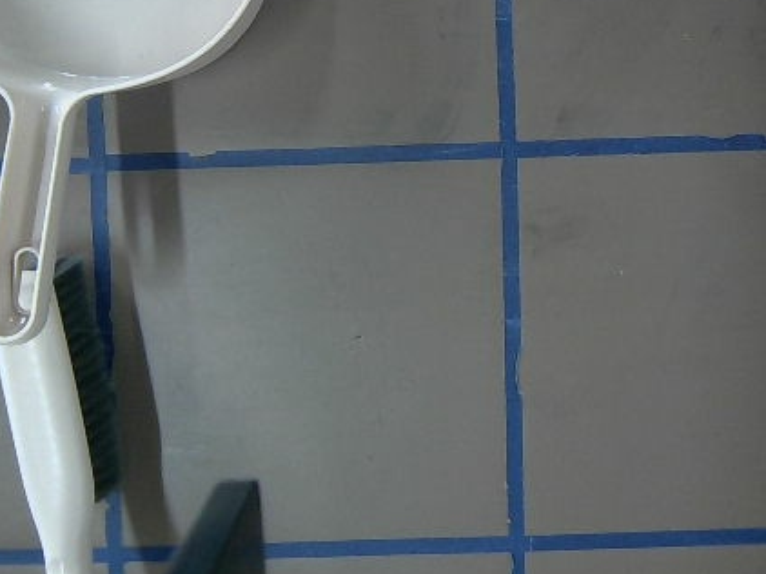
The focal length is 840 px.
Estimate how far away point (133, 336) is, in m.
0.504
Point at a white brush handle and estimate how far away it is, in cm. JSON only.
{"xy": [35, 367], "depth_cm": 45.1}
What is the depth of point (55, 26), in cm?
49.5
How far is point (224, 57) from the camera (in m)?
0.495
